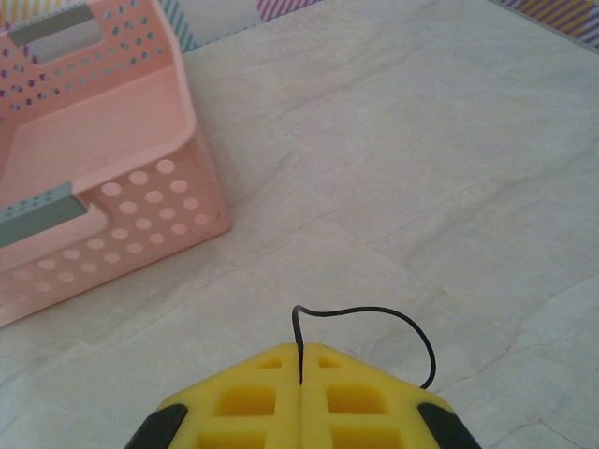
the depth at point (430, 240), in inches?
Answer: about 8.2 in
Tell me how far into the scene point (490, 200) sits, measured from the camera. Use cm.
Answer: about 21.5 cm
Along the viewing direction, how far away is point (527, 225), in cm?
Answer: about 19.9 cm
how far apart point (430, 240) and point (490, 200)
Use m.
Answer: about 0.046 m
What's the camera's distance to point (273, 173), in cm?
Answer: about 27.0 cm
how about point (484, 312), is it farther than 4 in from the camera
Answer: yes
